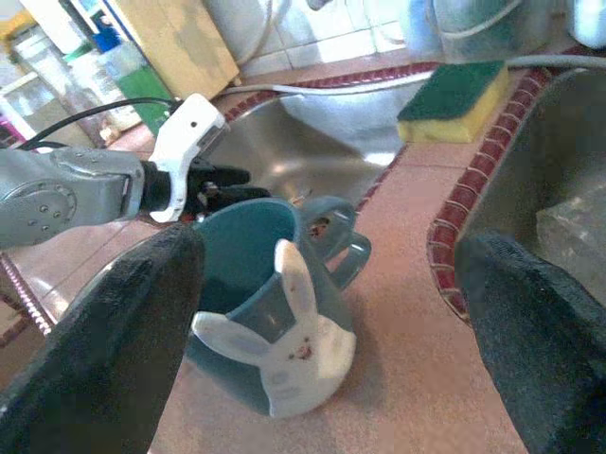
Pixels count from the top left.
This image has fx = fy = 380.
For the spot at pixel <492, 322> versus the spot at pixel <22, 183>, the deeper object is the spot at pixel <22, 183>.
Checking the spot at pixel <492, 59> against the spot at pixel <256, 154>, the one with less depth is the spot at pixel <492, 59>.
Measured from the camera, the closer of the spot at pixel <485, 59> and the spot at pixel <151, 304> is the spot at pixel <151, 304>.
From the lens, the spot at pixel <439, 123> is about 32.7 centimetres away.
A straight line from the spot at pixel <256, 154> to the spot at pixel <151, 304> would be 66.1 centimetres long.
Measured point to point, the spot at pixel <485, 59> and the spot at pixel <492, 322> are 36.5 centimetres apart.
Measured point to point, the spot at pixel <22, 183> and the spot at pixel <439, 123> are 31.5 centimetres apart.
